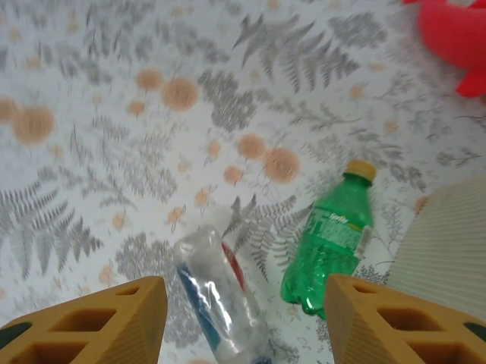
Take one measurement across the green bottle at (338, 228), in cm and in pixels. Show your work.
True span ≈ 15.9 cm
Endpoints: (303, 310), (367, 162)
Apparent span = √((367 - 303)² + (310 - 162)²) = 161 px
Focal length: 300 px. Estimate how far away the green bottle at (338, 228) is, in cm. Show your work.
Depth = focal length · true span / apparent span = 300 · 15.9 / 161 = 29.6 cm
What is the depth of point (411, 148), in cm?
35.3
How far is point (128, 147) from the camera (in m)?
0.344
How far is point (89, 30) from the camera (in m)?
0.368
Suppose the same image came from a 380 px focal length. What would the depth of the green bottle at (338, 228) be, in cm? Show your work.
Depth = focal length · true span / apparent span = 380 · 15.9 / 161 = 37.5 cm
